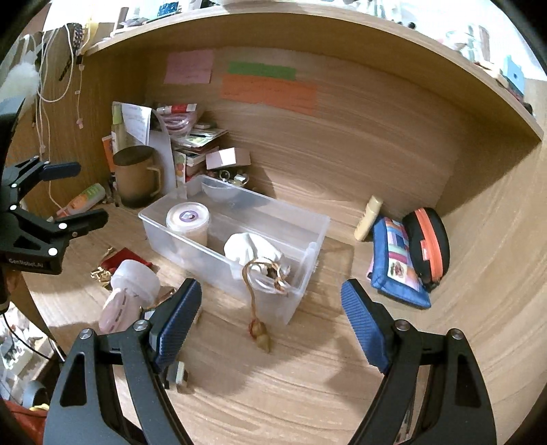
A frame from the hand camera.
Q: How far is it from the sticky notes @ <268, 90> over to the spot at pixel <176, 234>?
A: 32 cm
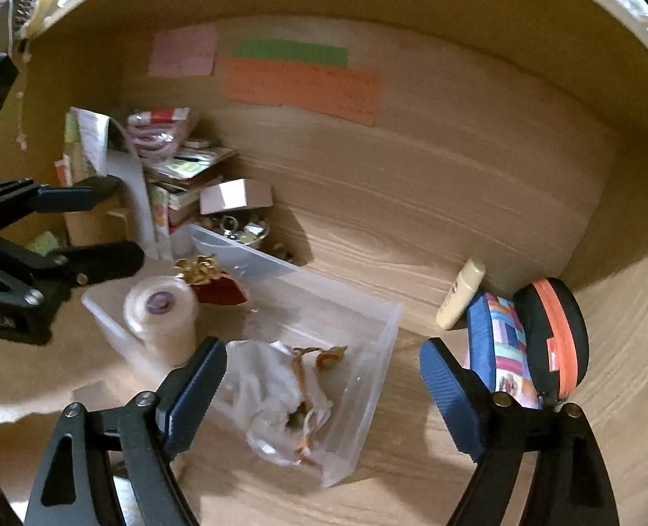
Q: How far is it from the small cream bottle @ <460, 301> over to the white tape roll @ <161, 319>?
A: 33 cm
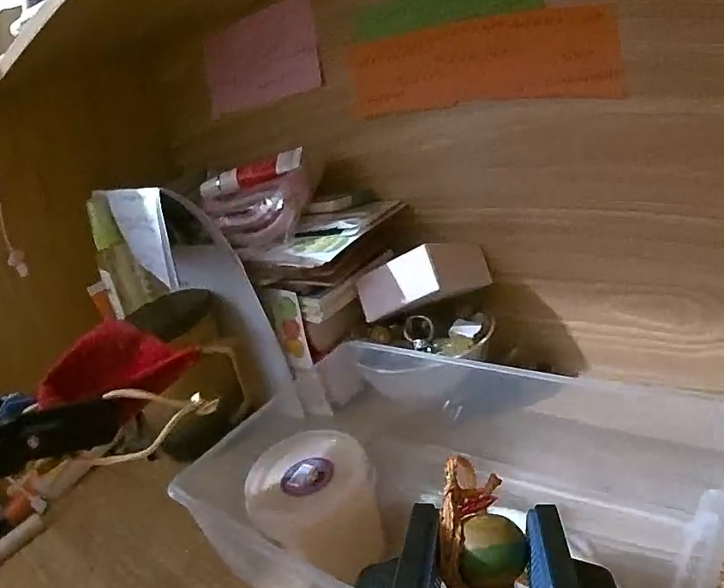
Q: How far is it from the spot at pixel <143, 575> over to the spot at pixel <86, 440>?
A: 18 cm
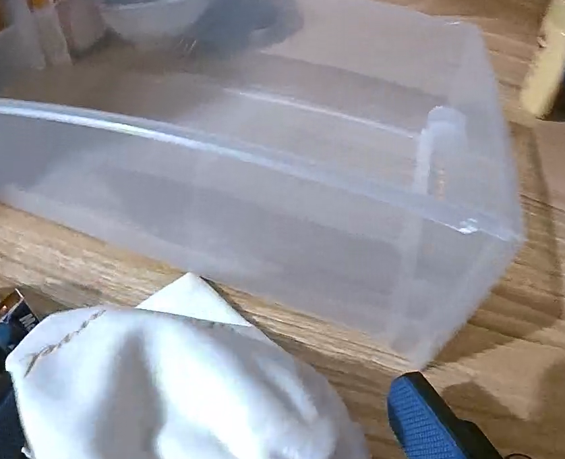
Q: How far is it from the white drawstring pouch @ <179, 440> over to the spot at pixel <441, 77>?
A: 23 cm
